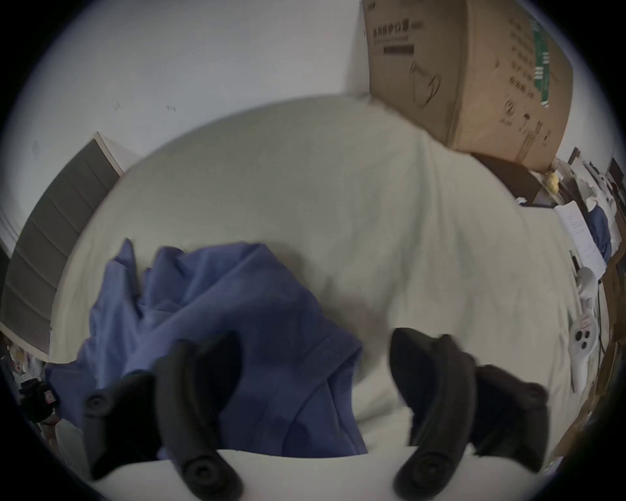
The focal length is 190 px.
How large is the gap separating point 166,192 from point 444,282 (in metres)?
0.533

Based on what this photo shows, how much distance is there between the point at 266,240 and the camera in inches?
8.37

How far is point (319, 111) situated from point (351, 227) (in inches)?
19.14

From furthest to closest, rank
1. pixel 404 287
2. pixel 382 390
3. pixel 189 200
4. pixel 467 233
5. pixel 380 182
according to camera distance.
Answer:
pixel 189 200, pixel 380 182, pixel 467 233, pixel 404 287, pixel 382 390

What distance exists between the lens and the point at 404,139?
328 mm

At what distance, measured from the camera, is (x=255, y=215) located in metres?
0.239

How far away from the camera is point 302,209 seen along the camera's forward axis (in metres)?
0.233

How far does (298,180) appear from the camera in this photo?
27.0cm

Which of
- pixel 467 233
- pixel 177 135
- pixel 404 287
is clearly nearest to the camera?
pixel 404 287

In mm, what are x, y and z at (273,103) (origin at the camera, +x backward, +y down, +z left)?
(-636, -643, 173)

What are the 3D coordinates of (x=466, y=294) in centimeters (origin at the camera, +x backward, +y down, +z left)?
(-14.6, 4.5, -15.8)

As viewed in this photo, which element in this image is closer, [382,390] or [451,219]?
[382,390]

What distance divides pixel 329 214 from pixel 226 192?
0.603ft

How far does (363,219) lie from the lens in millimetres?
214

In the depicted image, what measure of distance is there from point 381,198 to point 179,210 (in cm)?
33.9

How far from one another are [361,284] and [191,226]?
0.255 meters

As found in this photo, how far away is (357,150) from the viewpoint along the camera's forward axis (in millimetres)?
307

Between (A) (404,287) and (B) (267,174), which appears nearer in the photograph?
(A) (404,287)

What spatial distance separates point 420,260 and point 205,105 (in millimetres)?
1029

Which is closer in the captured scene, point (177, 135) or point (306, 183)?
point (306, 183)

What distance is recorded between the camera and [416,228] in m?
0.197

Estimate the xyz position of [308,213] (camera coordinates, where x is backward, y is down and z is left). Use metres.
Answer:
(-0.228, -0.047, 0.005)

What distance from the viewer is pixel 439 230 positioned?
191 mm
